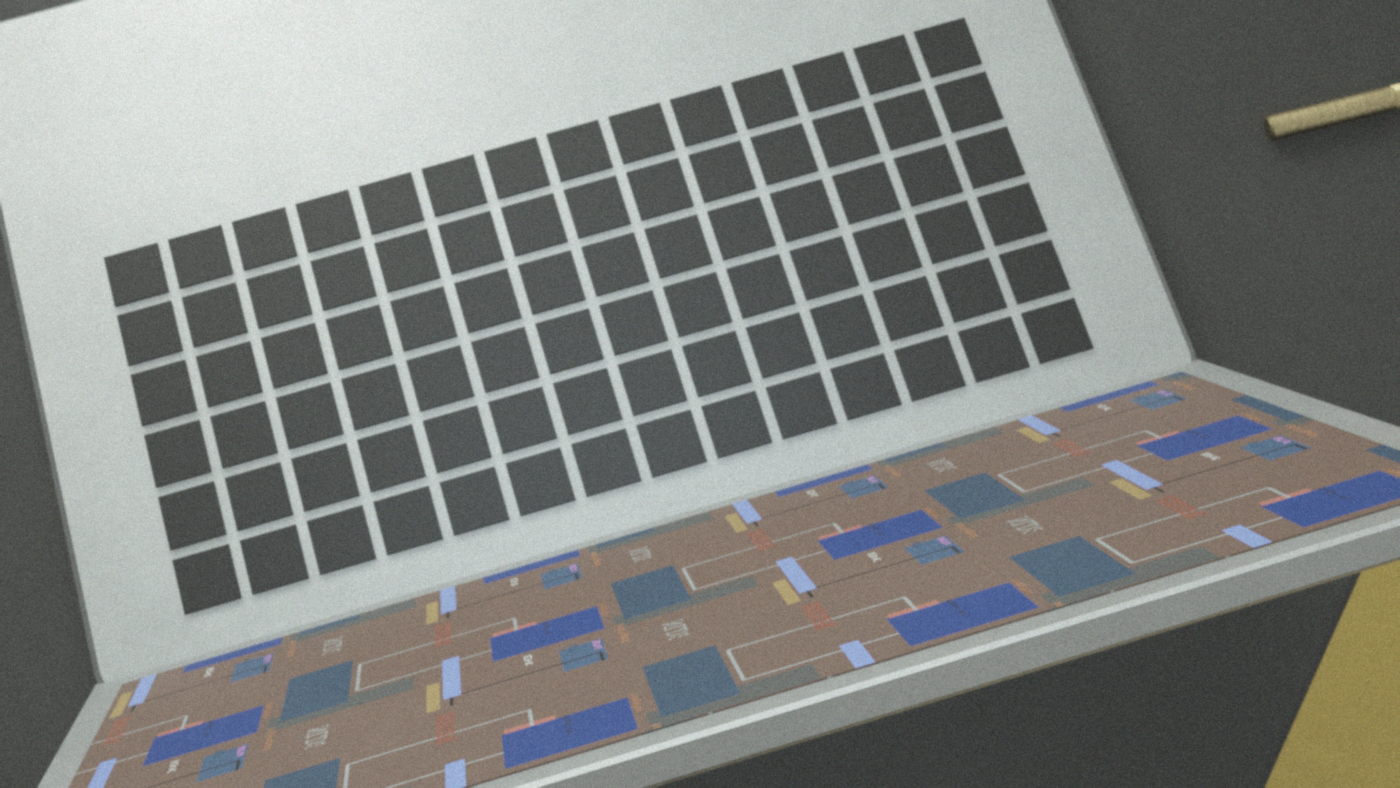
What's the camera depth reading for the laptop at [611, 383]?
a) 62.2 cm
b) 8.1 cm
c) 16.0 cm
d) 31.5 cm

a

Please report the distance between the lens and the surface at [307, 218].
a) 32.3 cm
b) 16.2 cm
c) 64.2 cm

c

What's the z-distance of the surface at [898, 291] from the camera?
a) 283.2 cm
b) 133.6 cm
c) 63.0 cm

c

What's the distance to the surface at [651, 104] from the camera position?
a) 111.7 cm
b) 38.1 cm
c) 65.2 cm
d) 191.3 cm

c

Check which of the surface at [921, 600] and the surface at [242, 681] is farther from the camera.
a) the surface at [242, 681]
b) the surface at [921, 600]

a

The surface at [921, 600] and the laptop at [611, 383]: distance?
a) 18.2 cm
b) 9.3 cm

a

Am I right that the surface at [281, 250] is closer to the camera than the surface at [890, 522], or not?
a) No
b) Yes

a

